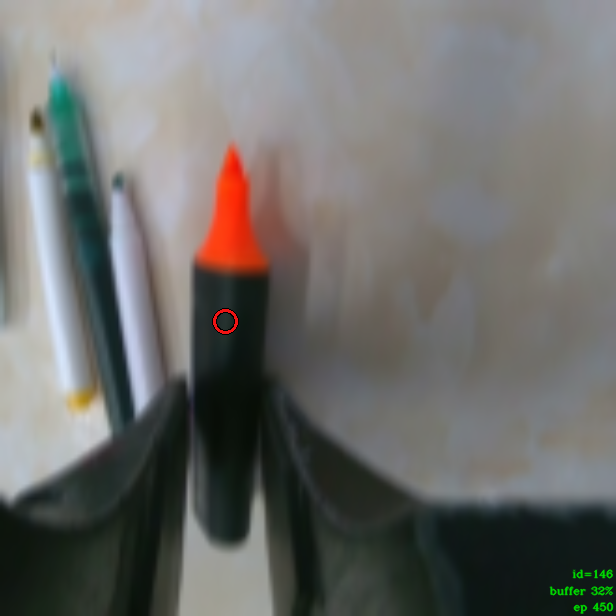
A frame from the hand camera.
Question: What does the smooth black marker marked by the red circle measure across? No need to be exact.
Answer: 2 centimetres

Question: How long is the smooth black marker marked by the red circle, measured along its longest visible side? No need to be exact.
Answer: 10 centimetres

